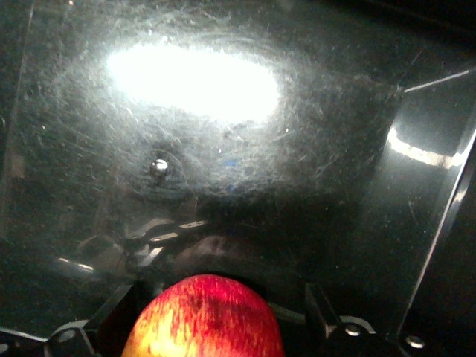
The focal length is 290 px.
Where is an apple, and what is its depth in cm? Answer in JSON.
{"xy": [209, 315], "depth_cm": 10.7}
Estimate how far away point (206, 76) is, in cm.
14.1
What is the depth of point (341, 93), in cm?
14.3
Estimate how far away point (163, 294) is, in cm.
12.3
